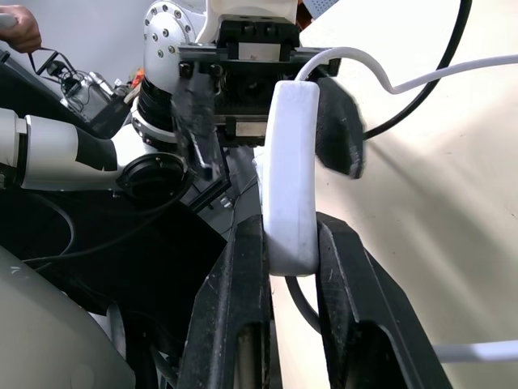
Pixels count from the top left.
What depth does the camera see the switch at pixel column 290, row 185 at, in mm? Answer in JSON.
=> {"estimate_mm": 85}
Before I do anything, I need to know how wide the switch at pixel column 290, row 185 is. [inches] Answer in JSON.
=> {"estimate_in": 0.6}
